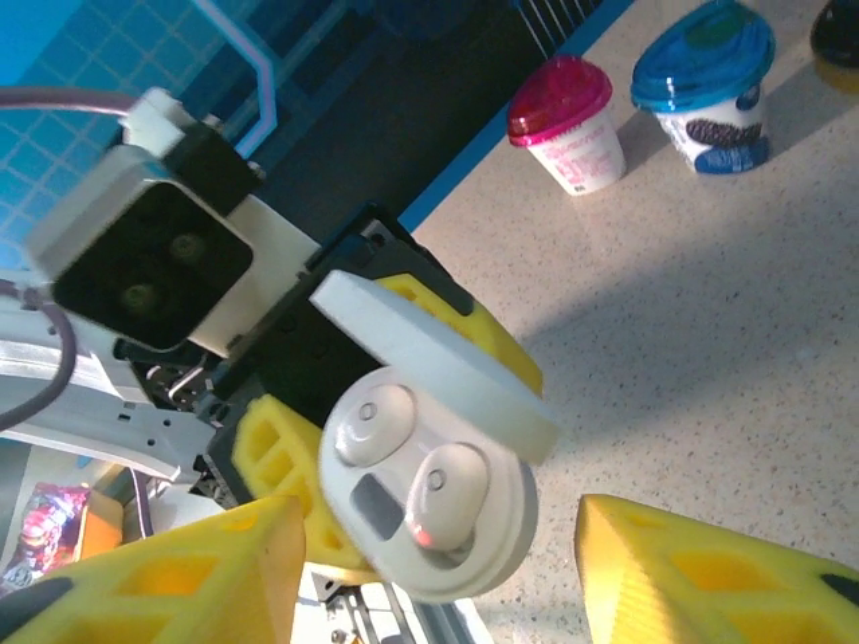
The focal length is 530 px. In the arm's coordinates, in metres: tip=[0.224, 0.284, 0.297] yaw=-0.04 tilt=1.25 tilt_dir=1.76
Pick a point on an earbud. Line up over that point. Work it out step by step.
Earbud: at (448, 490)
Spot straight below the gripper: (478, 543)
Gap right in the image ≈ -0.002 m
Gap up in the image ≈ 0.009 m
Image right, in the arm's axes = (cos(yaw), sin(yaw)) = (cos(-0.04), sin(-0.04)) = (0.999, -0.040)
Image up, in the arm's axes = (-sin(yaw), cos(yaw)) = (0.040, 0.999)
Move = gap right × image right + gap up × image up = -0.002 × (0.999, -0.040) + 0.009 × (0.040, 0.999) = (-0.002, 0.009) m
Goal = tip + move = (0.224, 0.284) + (-0.002, 0.009) = (0.222, 0.293) m
Length of the move = √((-0.002)² + 0.009²) = 0.009 m
Lined up before the move (within 0.02 m)? 0.009 < 0.02, so yes
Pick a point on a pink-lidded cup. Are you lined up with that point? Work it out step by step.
Pink-lidded cup: at (559, 117)
Spot straight below the gripper: (478, 543)
Gap right in the image ≈ 0.017 m
Gap up in the image ≈ 0.406 m
Image right, in the arm's axes = (cos(yaw), sin(yaw)) = (cos(-0.04), sin(-0.04)) = (0.999, -0.040)
Image up, in the arm's axes = (-sin(yaw), cos(yaw)) = (0.040, 0.999)
Move = gap right × image right + gap up × image up = 0.017 × (0.999, -0.040) + 0.406 × (0.040, 0.999) = (0.033, 0.405) m
Goal = tip + move = (0.224, 0.284) + (0.033, 0.405) = (0.257, 0.689) m
Length of the move = √(0.033² + 0.405²) = 0.406 m
Lined up (within 0.02 m)? 0.406 ≥ 0.02, so no
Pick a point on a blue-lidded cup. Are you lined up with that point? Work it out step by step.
Blue-lidded cup: at (699, 77)
Spot straight below the gripper: (478, 543)
Gap right in the image ≈ 0.119 m
Gap up in the image ≈ 0.351 m
Image right, in the arm's axes = (cos(yaw), sin(yaw)) = (cos(-0.04), sin(-0.04)) = (0.999, -0.040)
Image up, in the arm's axes = (-sin(yaw), cos(yaw)) = (0.040, 0.999)
Move = gap right × image right + gap up × image up = 0.119 × (0.999, -0.040) + 0.351 × (0.040, 0.999) = (0.133, 0.346) m
Goal = tip + move = (0.224, 0.284) + (0.133, 0.346) = (0.357, 0.630) m
Length of the move = √(0.133² + 0.346²) = 0.371 m
Lined up (within 0.02 m)? 0.371 ≥ 0.02, so no
